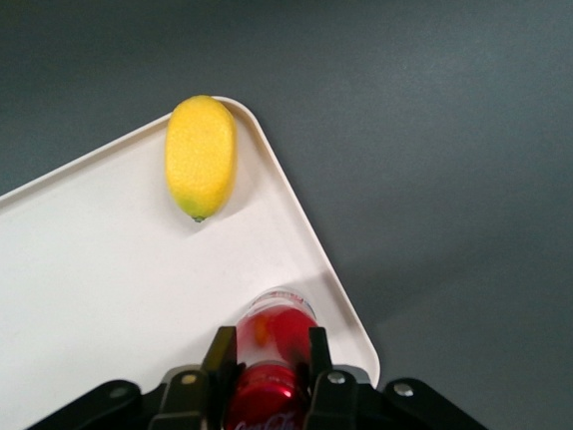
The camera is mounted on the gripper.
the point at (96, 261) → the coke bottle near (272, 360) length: 21.1cm
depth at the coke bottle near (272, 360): 12.7cm
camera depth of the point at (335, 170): 30.5cm
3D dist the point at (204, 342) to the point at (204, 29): 24.1cm
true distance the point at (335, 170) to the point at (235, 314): 13.8cm
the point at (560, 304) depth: 32.2cm
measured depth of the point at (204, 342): 29.4cm
